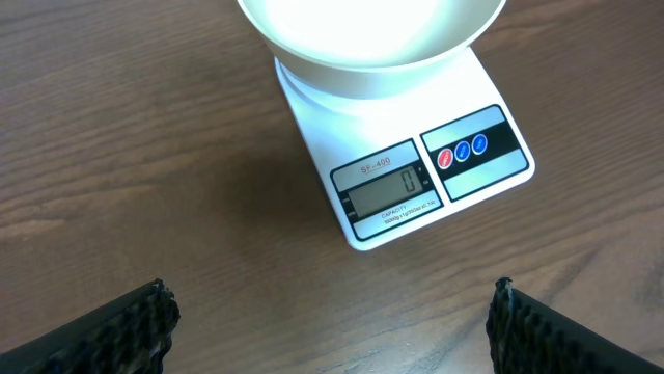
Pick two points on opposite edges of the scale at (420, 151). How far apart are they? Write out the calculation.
Actual size ≈ 15.1 cm
Edges: (312, 159), (491, 83)
Apparent size = sqrt((491 - 312)^2 + (159 - 83)^2) = 194 px
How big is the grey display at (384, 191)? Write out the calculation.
Actual size ≈ 5.1 cm
Edges: (353, 205), (418, 177)
Apparent size = sqrt((418 - 353)^2 + (205 - 177)^2) = 71 px
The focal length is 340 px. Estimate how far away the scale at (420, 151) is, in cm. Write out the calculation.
Depth = focal length * actual size / apparent size = 340 * 15.1 / 194 = 26.5 cm
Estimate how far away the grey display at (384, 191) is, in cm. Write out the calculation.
Depth = focal length * actual size / apparent size = 340 * 5.1 / 71 = 24.4 cm
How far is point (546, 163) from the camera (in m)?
0.264
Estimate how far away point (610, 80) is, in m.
0.283
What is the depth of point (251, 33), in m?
0.304
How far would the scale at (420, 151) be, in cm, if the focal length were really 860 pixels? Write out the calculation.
Depth = focal length * actual size / apparent size = 860 * 15.1 / 194 = 66.9 cm
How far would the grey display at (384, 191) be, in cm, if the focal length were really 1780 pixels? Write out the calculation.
Depth = focal length * actual size / apparent size = 1780 * 5.1 / 71 = 127.9 cm
